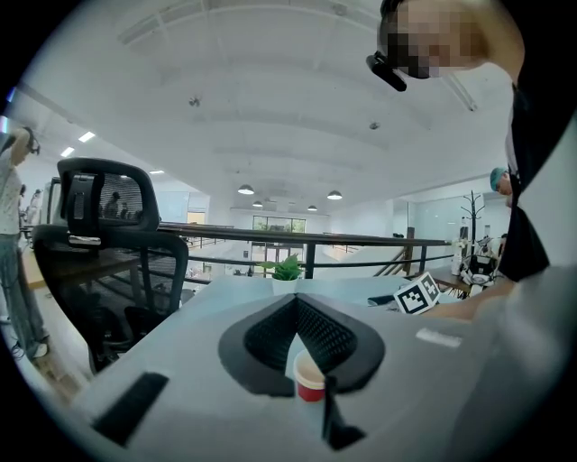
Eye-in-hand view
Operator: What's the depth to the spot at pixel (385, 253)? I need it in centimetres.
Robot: About 260 cm.
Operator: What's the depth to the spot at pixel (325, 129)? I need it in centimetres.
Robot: About 284 cm.
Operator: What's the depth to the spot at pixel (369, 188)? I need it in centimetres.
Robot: About 444 cm.
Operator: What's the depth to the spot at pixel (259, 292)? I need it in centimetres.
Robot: About 57 cm.
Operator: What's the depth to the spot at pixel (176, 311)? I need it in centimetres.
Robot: About 32 cm.
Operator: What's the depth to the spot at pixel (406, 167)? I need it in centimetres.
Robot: About 297 cm.
